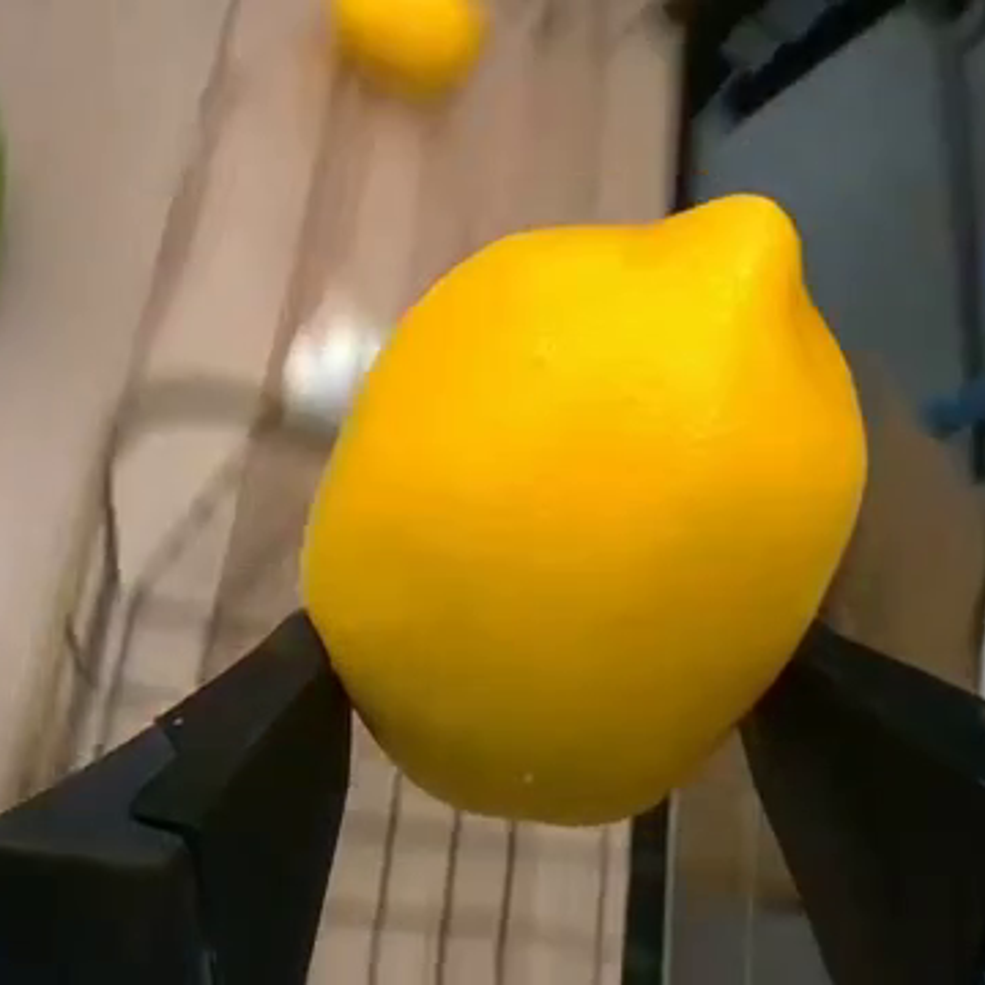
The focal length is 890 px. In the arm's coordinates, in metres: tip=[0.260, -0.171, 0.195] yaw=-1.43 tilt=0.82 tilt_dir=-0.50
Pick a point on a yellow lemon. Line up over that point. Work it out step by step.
Yellow lemon: at (584, 507)
Going straight down, the gripper lands at: (534, 655)
Offset right in the image ≈ -0.019 m (measured parallel to the ground, though from here the point appears right of the landing spot)
Offset up in the image ≈ 0.008 m
Image right, in the arm's axes = (cos(yaw), sin(yaw)) = (cos(-1.43), sin(-1.43)) = (0.140, -0.990)
Image up, in the arm's axes = (-sin(yaw), cos(yaw)) = (0.990, 0.140)
Move = offset right × image right + offset up × image up = -0.019 × (0.140, -0.990) + 0.008 × (0.990, 0.140) = (0.005, 0.020) m
New position = tip + move = (0.260, -0.171) + (0.005, 0.020) = (0.265, -0.151) m
Length of the move = √(0.005² + 0.020²) = 0.021 m
Lined up before the move (within 0.02 m)? 0.021 ≥ 0.02, so no
